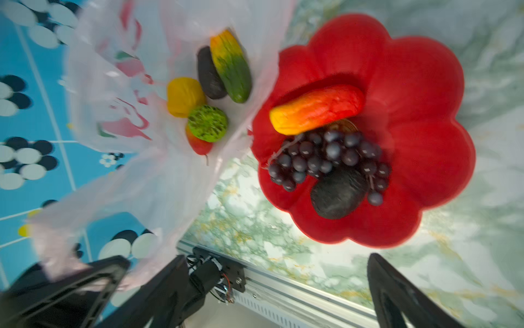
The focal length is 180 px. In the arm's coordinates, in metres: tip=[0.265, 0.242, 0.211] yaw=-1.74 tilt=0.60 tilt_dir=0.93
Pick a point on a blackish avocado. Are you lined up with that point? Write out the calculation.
Blackish avocado: at (339, 192)
Spot straight below the gripper: (338, 183)
Error right in the picture ≈ 0.003 m
Error up in the picture ≈ -0.009 m
Picture right, in the arm's axes = (cos(yaw), sin(yaw)) = (cos(-1.74), sin(-1.74)) = (-0.168, -0.986)
Picture up, in the arm's axes = (-sin(yaw), cos(yaw)) = (0.986, -0.168)
Move = error right × picture right + error up × picture up = 0.003 × (-0.168, -0.986) + (-0.009) × (0.986, -0.168) = (-0.009, -0.001) m
New position = tip + move = (0.265, 0.242) + (-0.009, -0.001) = (0.256, 0.241) m
Length of the move = √((-0.009)² + (-0.001)²) = 0.009 m
Lined up (within 0.02 m)? 0.009 < 0.02, so yes
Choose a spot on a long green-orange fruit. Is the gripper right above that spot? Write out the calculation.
Long green-orange fruit: at (228, 57)
Spot straight below the gripper: (338, 183)
Error right in the picture ≈ -0.181 m
Error up in the picture ≈ 0.159 m
Picture right, in the arm's axes = (cos(yaw), sin(yaw)) = (cos(-1.74), sin(-1.74)) = (-0.168, -0.986)
Picture up, in the arm's axes = (-sin(yaw), cos(yaw)) = (0.986, -0.168)
Move = error right × picture right + error up × picture up = -0.181 × (-0.168, -0.986) + 0.159 × (0.986, -0.168) = (0.187, 0.152) m
New position = tip + move = (0.265, 0.242) + (0.187, 0.152) = (0.452, 0.394) m
Length of the move = √(0.187² + 0.152²) = 0.241 m
Lined up (within 0.02 m)? 0.241 ≥ 0.02, so no
